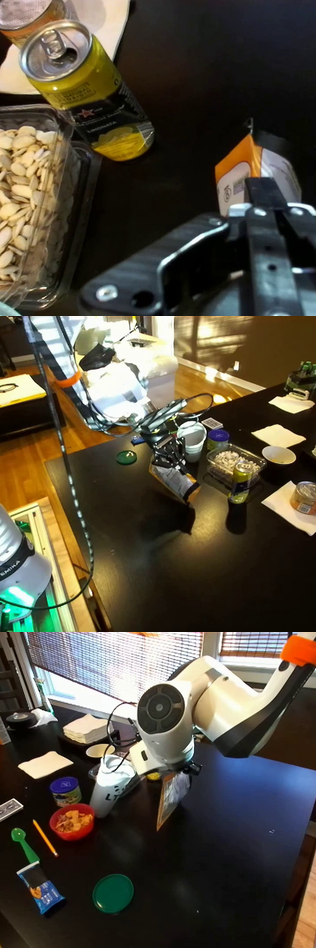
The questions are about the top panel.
Measure longest side of the yellow can near (96, 94). (Unit: cm)
Answer: From one end to the other, the yellow can near (96, 94) is roughly 14.7 centimeters.
How much jaw opening does the yellow can near (96, 94) require (cm)?
Answer: To fit around the yellow can near (96, 94), the fingers should spread 5.5 centimeters.
